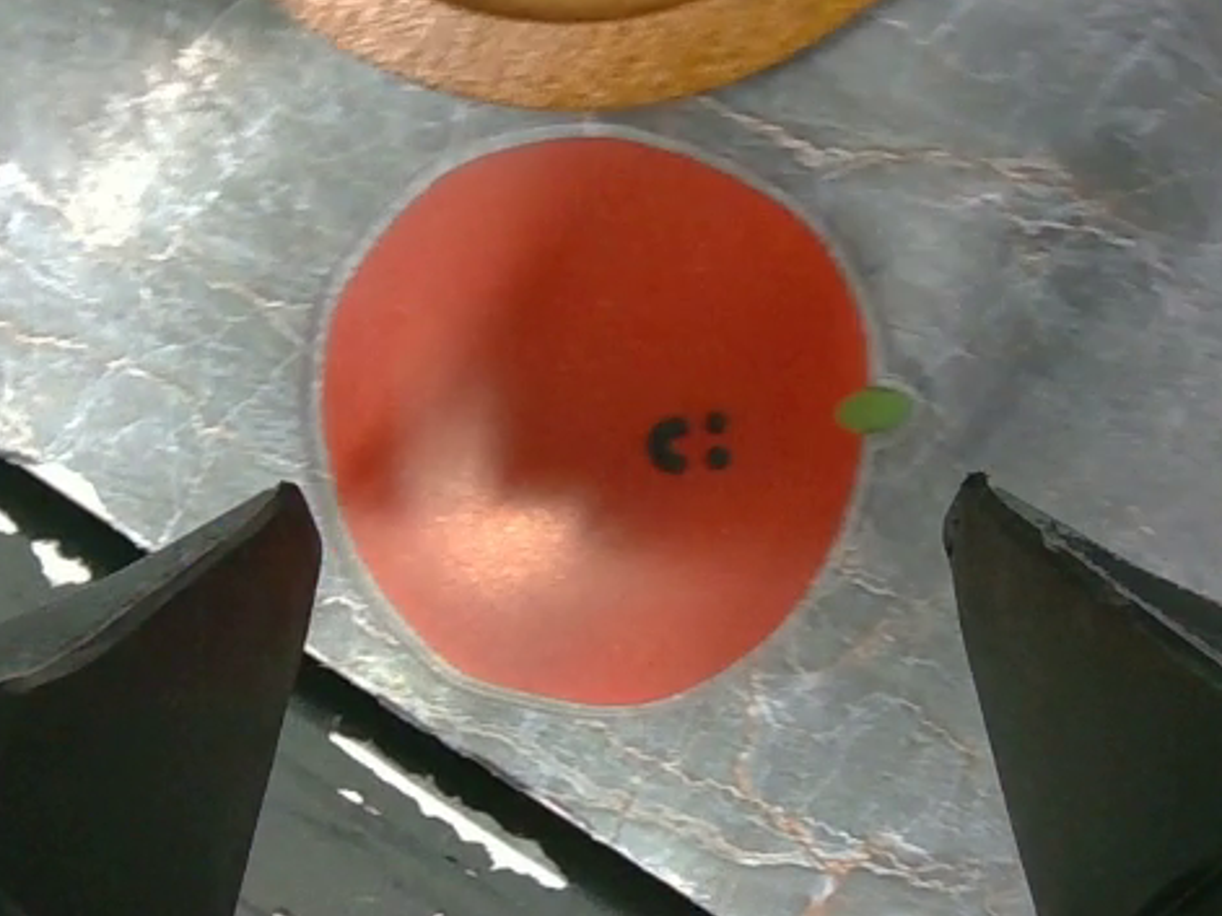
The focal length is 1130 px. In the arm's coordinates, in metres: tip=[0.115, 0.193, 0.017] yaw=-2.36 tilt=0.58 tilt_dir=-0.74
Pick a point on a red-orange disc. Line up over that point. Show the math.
Red-orange disc: at (598, 356)
Where the gripper would land: (634, 478)
Offset right in the picture: about -0.006 m
Offset up in the picture: about 0.018 m
Picture right, in the arm's axes = (cos(yaw), sin(yaw)) = (cos(-2.36), sin(-2.36)) = (-0.710, -0.704)
Picture up, in the arm's axes = (-sin(yaw), cos(yaw)) = (0.704, -0.710)
Move = offset right * picture right + offset up * picture up = -0.006 * (-0.710, -0.704) + 0.018 * (0.704, -0.710) = (0.017, -0.009) m
Goal = tip + move = (0.115, 0.193) + (0.017, -0.009) = (0.132, 0.184) m
Distance to move = sqrt(0.017^2 + (-0.009)^2) = 0.019 m
Already lined up (within 0.02 m)? 0.019 < 0.02, so yes
